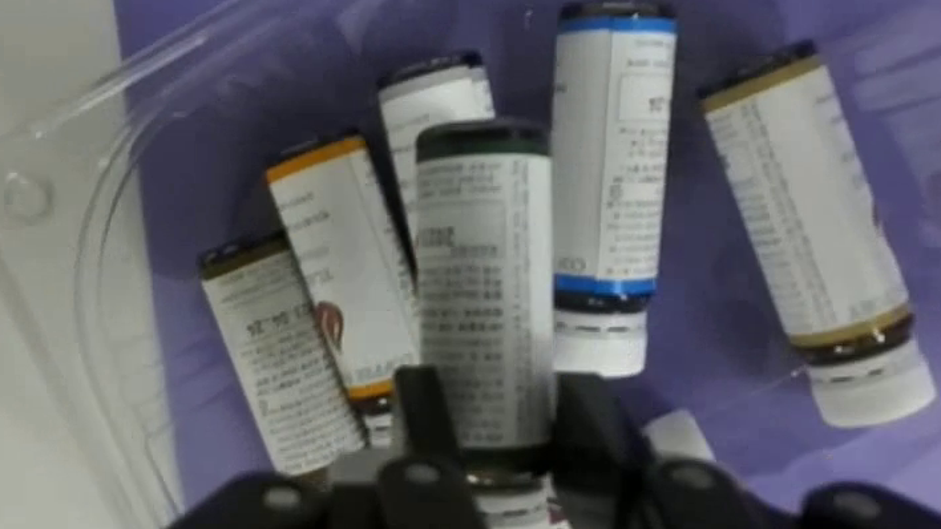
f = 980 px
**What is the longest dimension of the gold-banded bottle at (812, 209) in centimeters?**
around 7.5 cm

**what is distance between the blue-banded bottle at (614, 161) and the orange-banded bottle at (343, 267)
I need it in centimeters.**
That's roughly 6.1 cm.

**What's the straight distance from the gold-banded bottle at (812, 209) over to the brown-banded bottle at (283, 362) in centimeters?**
Looks like 11.5 cm.

